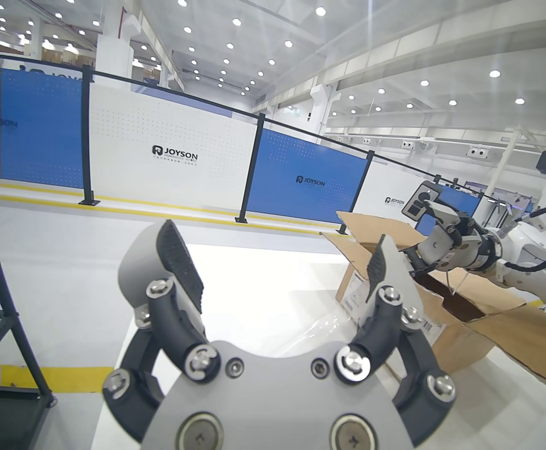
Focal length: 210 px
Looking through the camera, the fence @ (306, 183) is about 248.1 cm away.
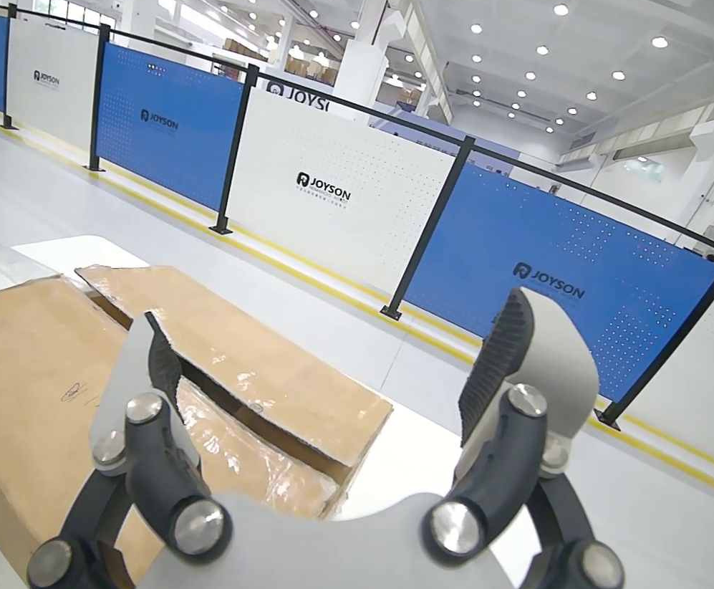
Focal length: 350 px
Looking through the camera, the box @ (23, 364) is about 22.6 cm away.
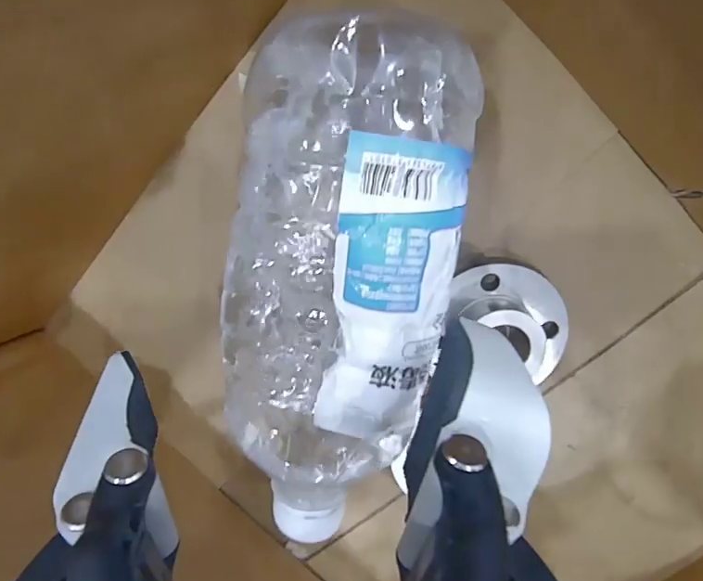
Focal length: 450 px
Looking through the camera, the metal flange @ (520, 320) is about 16.7 cm away.
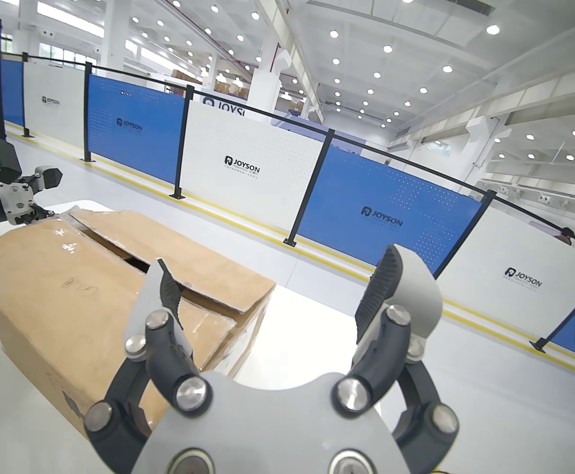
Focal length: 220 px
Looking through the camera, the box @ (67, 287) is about 22.7 cm away.
